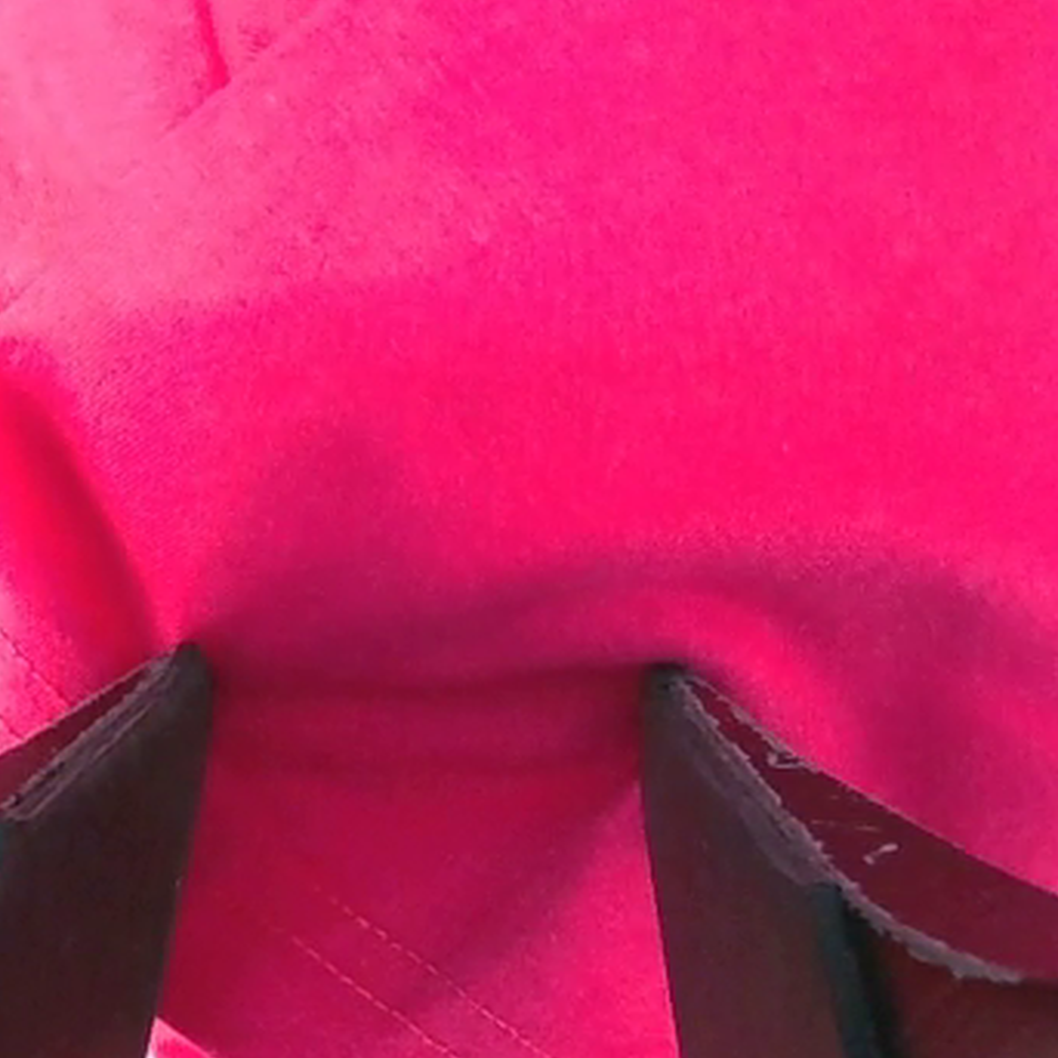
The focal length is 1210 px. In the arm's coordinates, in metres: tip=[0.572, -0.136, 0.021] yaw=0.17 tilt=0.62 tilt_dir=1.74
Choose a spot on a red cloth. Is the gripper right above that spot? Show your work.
Red cloth: pixel (461, 257)
Where the gripper would land: (419, 684)
Gap right in the image ≈ 0.004 m
Gap up in the image ≈ 0.052 m
Image right, in the arm's axes = (cos(yaw), sin(yaw)) = (cos(0.17), sin(0.17)) = (0.986, 0.169)
Image up, in the arm's axes = (-sin(yaw), cos(yaw)) = (-0.169, 0.986)
Move = gap right × image right + gap up × image up = 0.004 × (0.986, 0.169) + 0.052 × (-0.169, 0.986) = (-0.005, 0.052) m
New position = tip + move = (0.572, -0.136) + (-0.005, 0.052) = (0.567, -0.084) m
Length of the move = √((-0.005)² + 0.052²) = 0.052 m
Lined up (within 0.02 m)? 0.052 ≥ 0.02, so no
